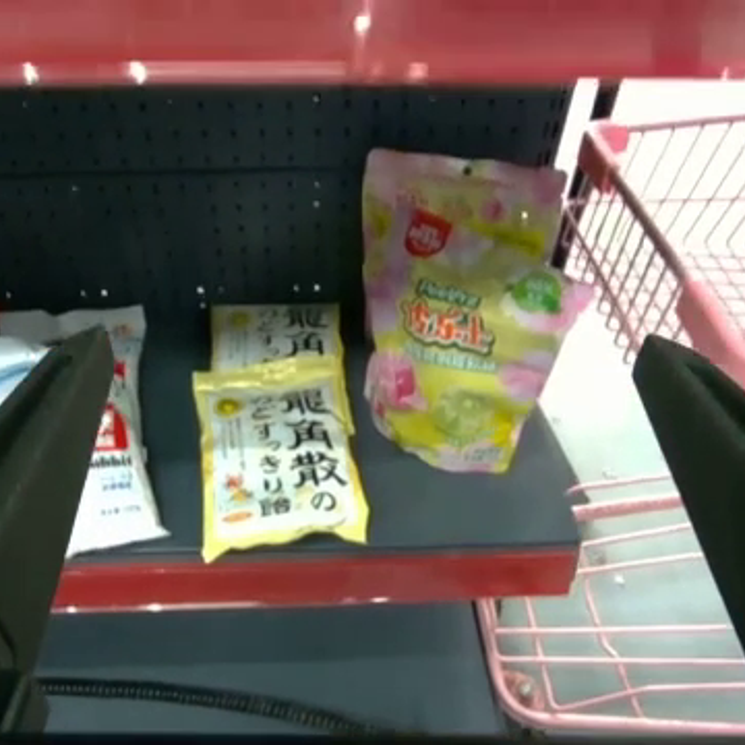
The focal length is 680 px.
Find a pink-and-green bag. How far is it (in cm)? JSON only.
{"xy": [464, 311], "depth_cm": 49.7}
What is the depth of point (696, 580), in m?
0.991
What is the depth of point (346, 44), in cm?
23.0
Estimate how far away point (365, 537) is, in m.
0.529
